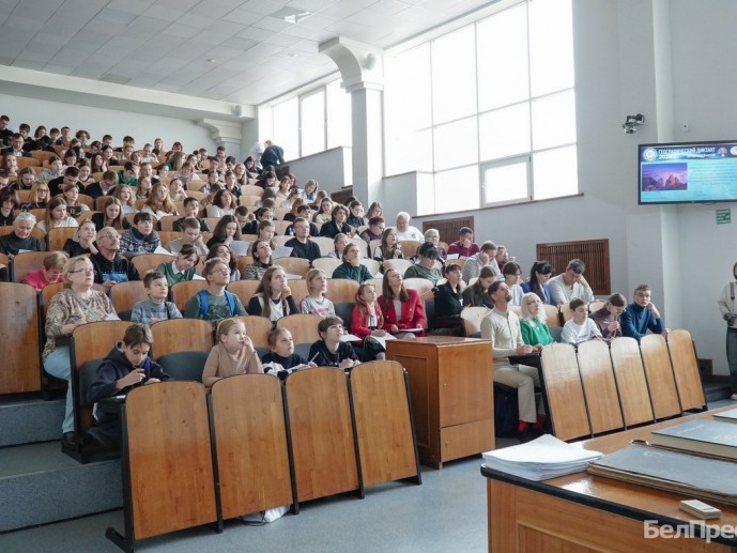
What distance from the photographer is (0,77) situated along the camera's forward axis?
1077cm

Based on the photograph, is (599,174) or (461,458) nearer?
(461,458)

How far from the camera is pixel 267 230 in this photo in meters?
5.53

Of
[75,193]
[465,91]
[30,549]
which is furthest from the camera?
[465,91]

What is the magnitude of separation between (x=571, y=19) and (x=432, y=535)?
7.15m

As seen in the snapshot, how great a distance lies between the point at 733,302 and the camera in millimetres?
6140

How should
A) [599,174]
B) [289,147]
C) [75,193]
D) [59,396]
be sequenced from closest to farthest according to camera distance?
[59,396]
[75,193]
[599,174]
[289,147]

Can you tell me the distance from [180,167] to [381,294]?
17.1ft

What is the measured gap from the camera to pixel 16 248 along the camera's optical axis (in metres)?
4.72

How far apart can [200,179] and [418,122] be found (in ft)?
12.0

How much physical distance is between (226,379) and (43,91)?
35.5 feet

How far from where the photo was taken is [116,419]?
116 inches

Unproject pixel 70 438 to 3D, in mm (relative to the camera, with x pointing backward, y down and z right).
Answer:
(-3122, 798, -1474)

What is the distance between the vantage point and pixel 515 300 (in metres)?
5.89

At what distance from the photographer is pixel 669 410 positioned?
4.94m

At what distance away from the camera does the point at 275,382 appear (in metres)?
3.09

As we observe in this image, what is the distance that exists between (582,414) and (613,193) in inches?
149

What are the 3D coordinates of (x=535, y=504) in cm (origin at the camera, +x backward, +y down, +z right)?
(-119, 43, 31)

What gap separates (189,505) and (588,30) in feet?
23.3

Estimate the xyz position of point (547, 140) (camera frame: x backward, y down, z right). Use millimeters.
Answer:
(-8408, -1806, 2374)

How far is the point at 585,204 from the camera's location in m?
7.56

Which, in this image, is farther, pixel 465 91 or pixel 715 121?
pixel 465 91

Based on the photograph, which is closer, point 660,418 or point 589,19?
point 660,418
